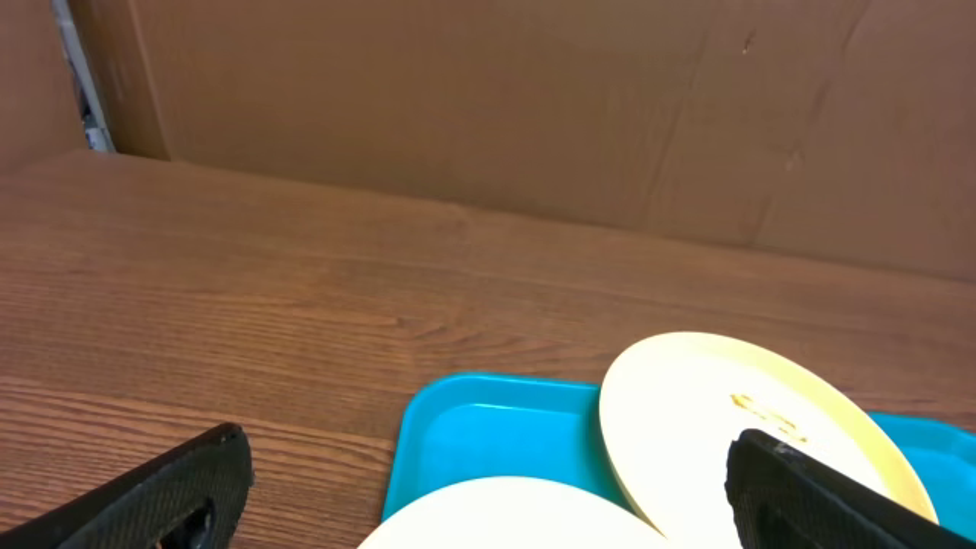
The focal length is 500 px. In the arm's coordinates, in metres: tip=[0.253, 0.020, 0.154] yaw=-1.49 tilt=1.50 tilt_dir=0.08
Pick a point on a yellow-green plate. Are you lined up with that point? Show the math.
Yellow-green plate: pixel (717, 427)
Spot straight below the gripper: below the picture
Offset right in the picture ~ 0.169 m
Offset up in the picture ~ 0.161 m
Picture right, in the arm's axes = (cos(yaw), sin(yaw)) = (cos(-1.49), sin(-1.49)) = (0.081, -0.997)
Picture up, in the arm's axes = (-sin(yaw), cos(yaw)) = (0.997, 0.081)
Move = offset right * picture right + offset up * picture up = 0.169 * (0.081, -0.997) + 0.161 * (0.997, 0.081) = (0.174, -0.155) m
Target = tip + move = (0.253, 0.020) + (0.174, -0.155) = (0.427, -0.135) m
Length of the move = sqrt(0.174**2 + (-0.155)**2) = 0.233 m
Lined up (within 0.02 m)? 0.233 >= 0.02, so no
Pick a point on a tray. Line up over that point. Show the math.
Tray: pixel (488, 435)
Spot straight below the gripper: below the picture
Offset right in the picture ~ 0.022 m
Offset up in the picture ~ 0.151 m
Picture right, in the arm's axes = (cos(yaw), sin(yaw)) = (cos(-1.49), sin(-1.49)) = (0.081, -0.997)
Picture up, in the arm's axes = (-sin(yaw), cos(yaw)) = (0.997, 0.081)
Move = offset right * picture right + offset up * picture up = 0.022 * (0.081, -0.997) + 0.151 * (0.997, 0.081) = (0.152, -0.010) m
Target = tip + move = (0.253, 0.020) + (0.152, -0.010) = (0.405, 0.010) m
Length of the move = sqrt(0.152**2 + (-0.010)**2) = 0.152 m
Lined up to begin with (within 0.02 m)? 0.152 >= 0.02, so no
